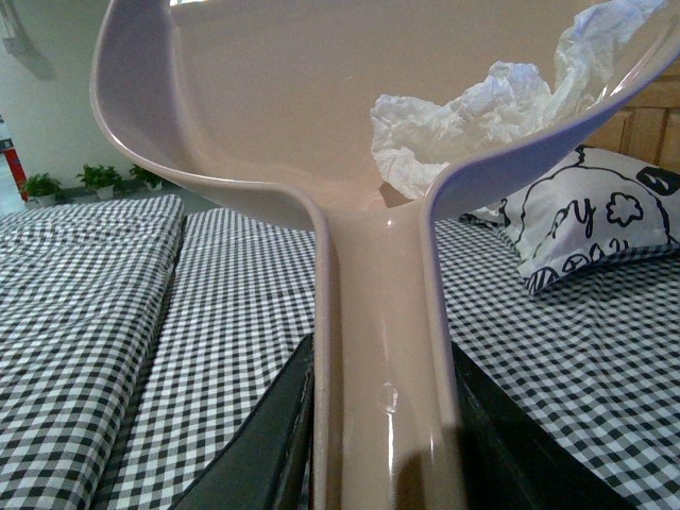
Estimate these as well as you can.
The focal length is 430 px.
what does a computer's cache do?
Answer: It keeps frequently used data close by so it can be fetched faster.
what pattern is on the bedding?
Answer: dark and white checks
Is the surface at 557,289 less than 1000 millimeters away from where the picture was taken?
Answer: yes
I want to know how far the surface at 34,241 is from the camera.
Answer: It's roughly 1011 millimeters from the lens.
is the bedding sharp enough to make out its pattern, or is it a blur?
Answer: It's sharp enough that the pattern is easy to make out.
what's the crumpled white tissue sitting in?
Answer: It's in the pinkish-beige scoop in the foreground.
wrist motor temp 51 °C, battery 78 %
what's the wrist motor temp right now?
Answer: The wrist motor is at 51 °C.
Range to the surface at 463,463?
Answer: Estimated at 73 millimeters.
Is the camera closer to the trash at 468,121 than to the pale mauve dustpan at 277,118?
Answer: yes
